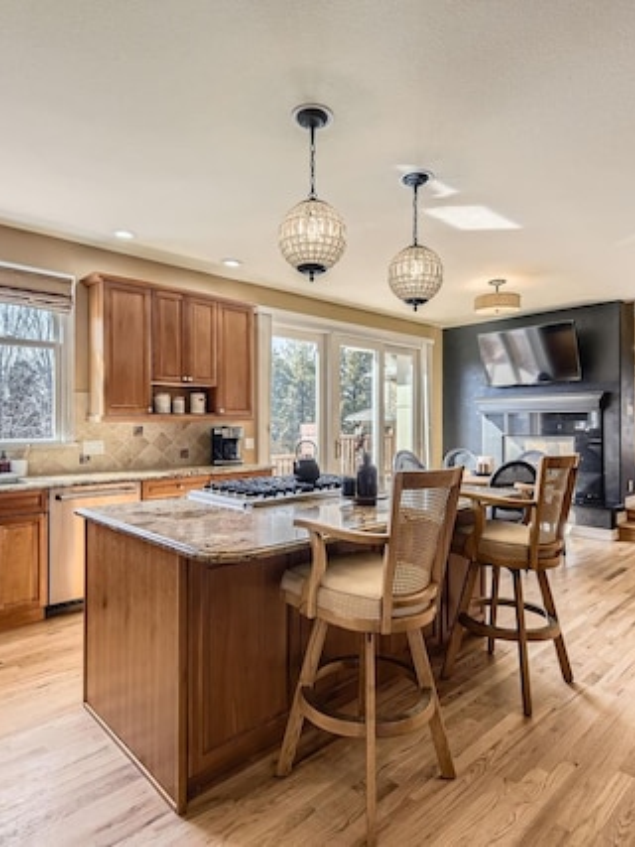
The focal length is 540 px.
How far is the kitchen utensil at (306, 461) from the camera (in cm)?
286.7
